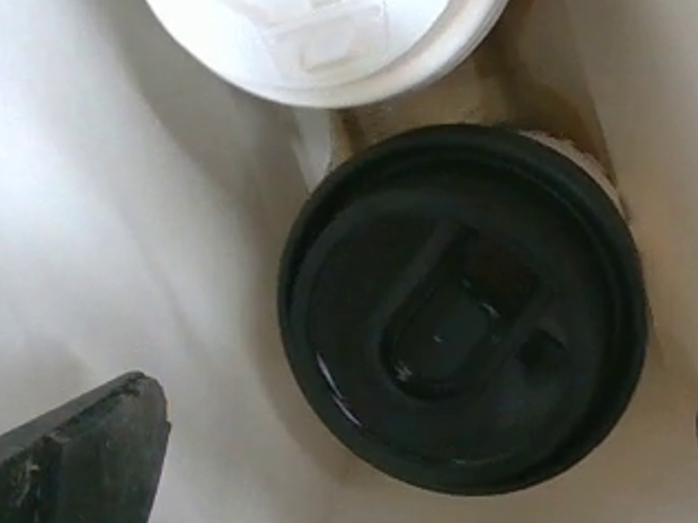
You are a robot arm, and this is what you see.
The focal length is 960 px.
**Question:** Please give distance of point [134, 393] from point [138, 488]. Report lengths in centimetres.
**Answer:** 1.4

**Question:** Please give distance of point [7, 457] from point [149, 431]. Report lengths in centimetres.
**Answer:** 4.1

**Question:** Please give distance of point [60, 510] from point [69, 450]. Report lengths in centimetres.
**Answer:** 0.7

**Question:** Camera distance of point [134, 393]? Report lengths in centimetres.
**Answer:** 14.5

**Question:** Point [60, 510] or point [149, 431], which one's closer?
**Answer:** point [60, 510]

**Question:** Tell me the distance from the camera to point [69, 450]. Report lengths in centimetres.
**Answer:** 12.0

**Question:** Along the viewing direction, how far away is point [7, 457]? Report lengths in centimetres.
**Answer:** 11.0

